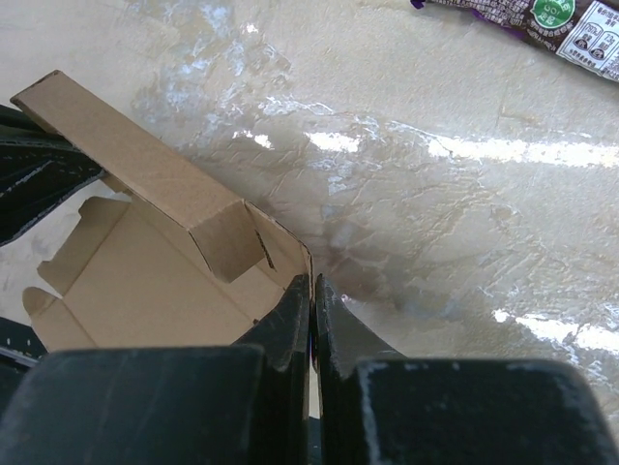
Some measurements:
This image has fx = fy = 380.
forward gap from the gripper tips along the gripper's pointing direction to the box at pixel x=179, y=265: 55 mm.
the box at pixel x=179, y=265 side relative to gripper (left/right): Left.
